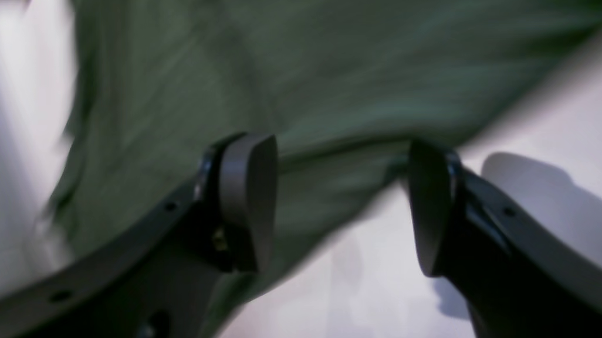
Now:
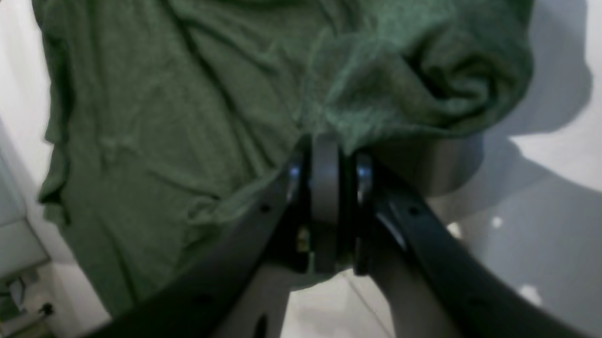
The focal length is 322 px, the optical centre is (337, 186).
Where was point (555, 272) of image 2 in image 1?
[586, 223]
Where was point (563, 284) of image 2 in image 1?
[595, 236]
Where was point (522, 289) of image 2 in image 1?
hidden
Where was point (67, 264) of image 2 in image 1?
hidden
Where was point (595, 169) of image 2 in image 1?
out of view
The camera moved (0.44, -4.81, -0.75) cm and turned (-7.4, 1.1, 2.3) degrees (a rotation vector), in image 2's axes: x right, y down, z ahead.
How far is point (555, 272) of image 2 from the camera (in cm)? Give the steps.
In image 1: (586, 223)
Lens distortion: small
Without the rotation = (586, 223) rotated by (7.4, -1.1, -2.3) degrees = (576, 171)
Parallax in y = 171 - 272 = -101 px
Pixels from centre = 171 - 186 = -15 px
Depth = (focal length · move down - pixels from centre · move ahead) / parallax = (322 · (-4.81) - (-15) · (-0.75)) / (-101) = (-1548.82 - 11.25) / (-101) = -1560.07 / (-101) = 15.4 cm
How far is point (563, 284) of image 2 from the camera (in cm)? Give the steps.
In image 1: (595, 236)
Lens distortion: small
Without the rotation = (595, 236) rotated by (7.4, -1.1, -2.3) degrees = (584, 184)
Parallax in y = 184 - 284 = -100 px
Pixels from centre = 184 - 186 = -2 px
Depth = (focal length · move down - pixels from centre · move ahead) / parallax = (322 · (-4.81) - (-2) · (-0.75)) / (-100) = (-1548.82 - 1.5) / (-100) = -1550.32 / (-100) = 15.5 cm
